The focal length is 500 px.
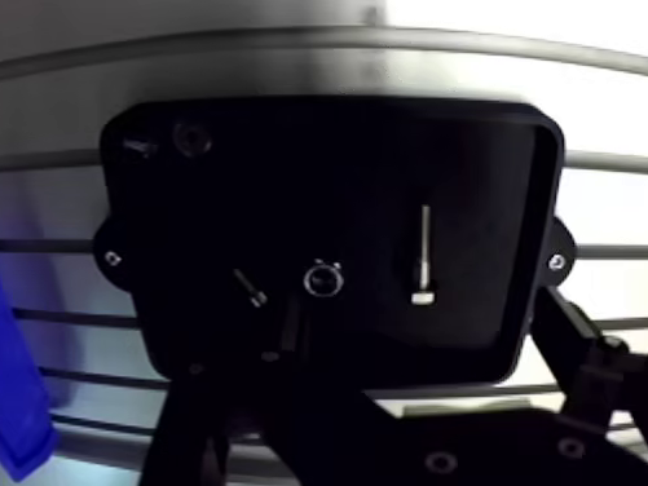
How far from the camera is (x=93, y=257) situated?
249 mm

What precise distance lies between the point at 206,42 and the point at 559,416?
0.622 ft

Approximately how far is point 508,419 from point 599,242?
0.554 ft

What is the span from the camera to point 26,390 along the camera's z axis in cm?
27.6

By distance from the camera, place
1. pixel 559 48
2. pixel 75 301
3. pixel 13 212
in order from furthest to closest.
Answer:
pixel 75 301 > pixel 13 212 > pixel 559 48

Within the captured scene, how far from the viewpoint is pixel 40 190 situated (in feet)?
0.755

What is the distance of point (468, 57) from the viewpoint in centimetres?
19.2

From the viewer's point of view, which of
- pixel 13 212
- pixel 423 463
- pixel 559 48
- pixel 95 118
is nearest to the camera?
pixel 423 463

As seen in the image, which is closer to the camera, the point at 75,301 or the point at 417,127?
the point at 417,127

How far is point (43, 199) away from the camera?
0.233 m

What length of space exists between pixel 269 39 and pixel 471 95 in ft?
0.291

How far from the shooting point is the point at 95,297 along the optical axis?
26.1cm

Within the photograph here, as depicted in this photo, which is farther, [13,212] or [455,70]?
[13,212]

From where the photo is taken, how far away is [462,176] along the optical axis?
211 millimetres

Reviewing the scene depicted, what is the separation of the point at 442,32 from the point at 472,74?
0.071ft

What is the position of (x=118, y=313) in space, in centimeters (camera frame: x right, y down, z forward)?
(-11.8, 4.0, 26.6)

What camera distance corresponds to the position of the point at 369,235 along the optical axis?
0.226 metres

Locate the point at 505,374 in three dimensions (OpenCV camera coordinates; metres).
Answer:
(0.098, 0.071, 0.250)

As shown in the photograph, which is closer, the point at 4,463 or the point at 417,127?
the point at 417,127

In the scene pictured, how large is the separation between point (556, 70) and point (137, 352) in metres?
0.271

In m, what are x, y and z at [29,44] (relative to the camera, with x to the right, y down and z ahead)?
(-0.141, -0.095, 0.193)

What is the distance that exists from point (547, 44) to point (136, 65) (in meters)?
0.181

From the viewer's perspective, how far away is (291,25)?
0.189 metres
